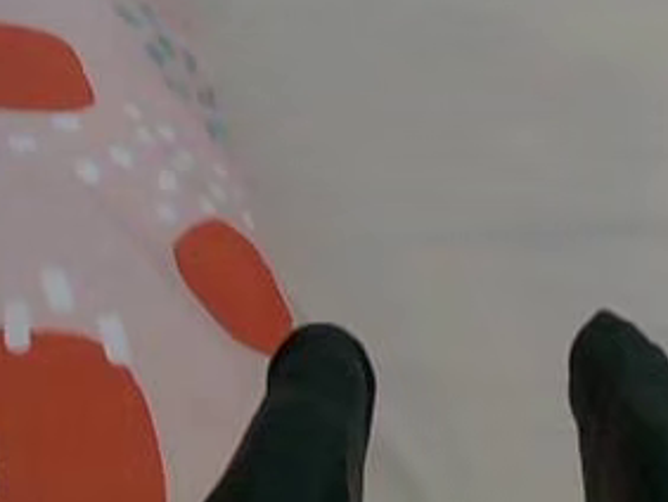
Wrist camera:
**Question:** How far is point (593, 275) from me, looking through this camera?
a: 17 inches
b: 36 inches
**Answer:** a

**Question:** please estimate depth for point (20, 330)
a: 10 inches
b: 6 inches
c: 4 inches
**Answer:** a

**Question:** which one closer to camera, point (43, 3) or point (536, 117)?
a: point (43, 3)
b: point (536, 117)
**Answer:** a

**Question:** Work out whether point (538, 147) or point (148, 152) is the more distant one.
a: point (538, 147)
b: point (148, 152)
**Answer:** a

**Question:** What's the camera's distance to point (607, 264)?
a: 17 inches
b: 31 inches
**Answer:** a

**Question:** Estimate how far point (536, 117) lies from point (148, 152) in the physical scene.
a: 11 inches
b: 7 inches
c: 17 inches
**Answer:** a

**Question:** How far from point (593, 275) is point (43, 3)?
a: 6 inches
b: 10 inches
c: 18 inches
**Answer:** b

